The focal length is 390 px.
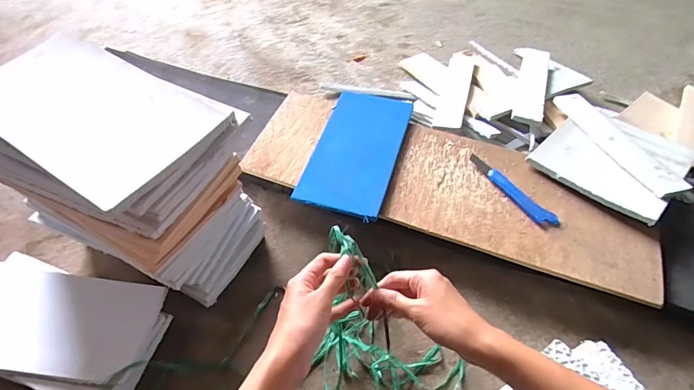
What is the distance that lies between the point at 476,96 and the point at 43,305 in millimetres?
850

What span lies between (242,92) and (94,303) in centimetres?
50.2

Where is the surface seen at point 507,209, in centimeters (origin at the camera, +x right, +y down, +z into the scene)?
(26.3, 2.4, 64.1)

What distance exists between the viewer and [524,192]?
0.661 m

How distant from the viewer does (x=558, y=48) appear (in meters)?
0.972

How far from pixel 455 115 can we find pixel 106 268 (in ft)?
2.319

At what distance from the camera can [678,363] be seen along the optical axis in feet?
1.856

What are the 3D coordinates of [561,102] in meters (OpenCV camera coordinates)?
(0.436, -0.187, 0.792)

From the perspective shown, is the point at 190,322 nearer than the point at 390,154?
Yes

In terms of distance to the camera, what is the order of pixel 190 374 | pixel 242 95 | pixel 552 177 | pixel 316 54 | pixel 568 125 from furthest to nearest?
pixel 316 54, pixel 242 95, pixel 568 125, pixel 552 177, pixel 190 374

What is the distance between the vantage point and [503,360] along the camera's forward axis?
31.3 cm

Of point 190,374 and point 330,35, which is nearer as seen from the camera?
point 190,374

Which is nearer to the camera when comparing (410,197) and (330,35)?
(410,197)

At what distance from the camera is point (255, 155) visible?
731 millimetres

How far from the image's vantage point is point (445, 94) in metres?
0.859

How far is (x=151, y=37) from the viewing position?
1.065 metres

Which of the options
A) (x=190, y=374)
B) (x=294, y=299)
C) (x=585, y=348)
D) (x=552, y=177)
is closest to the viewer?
(x=294, y=299)

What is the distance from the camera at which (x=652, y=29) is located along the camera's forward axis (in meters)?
1.065

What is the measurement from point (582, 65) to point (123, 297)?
109.8cm

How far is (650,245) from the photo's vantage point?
1.909ft

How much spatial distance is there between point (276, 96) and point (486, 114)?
442 millimetres

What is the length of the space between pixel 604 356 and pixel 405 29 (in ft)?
2.946

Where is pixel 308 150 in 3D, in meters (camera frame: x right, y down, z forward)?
(-0.073, -0.084, 0.738)
